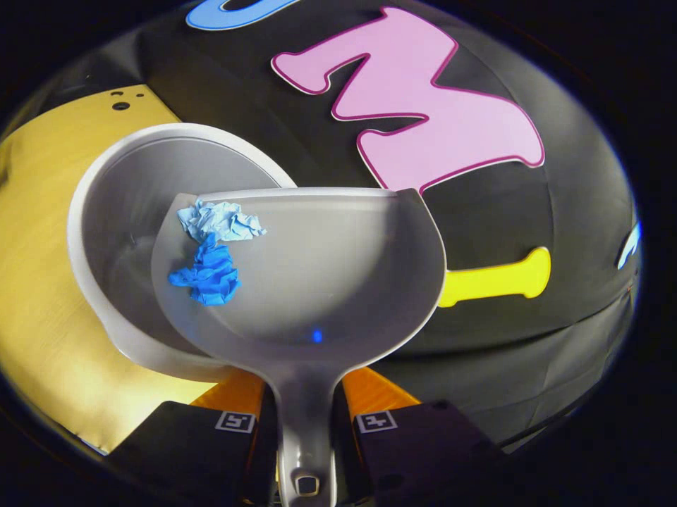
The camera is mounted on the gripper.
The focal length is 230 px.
Prompt: If you measured straight from the surface at column 376, row 218 to the surface at column 253, row 121 with a ruler, what would you get in inches? Tell me briefly.
Response: Roughly 12.1 inches.

Prompt: Checking: how far is the surface at column 395, row 390 from my camera right now in inches? Tell me briefly.
Response: Somewhere near 3.6 inches.

Prompt: how far away is the surface at column 376, row 218 from the camera in this shot
(Unit: inches) Use a full sentence.
Response: The camera is 7.6 inches from the surface at column 376, row 218.

Prompt: Camera-to-surface at column 349, row 154 range in inches? Tell me briefly.
Response: 12.5 inches, roughly.

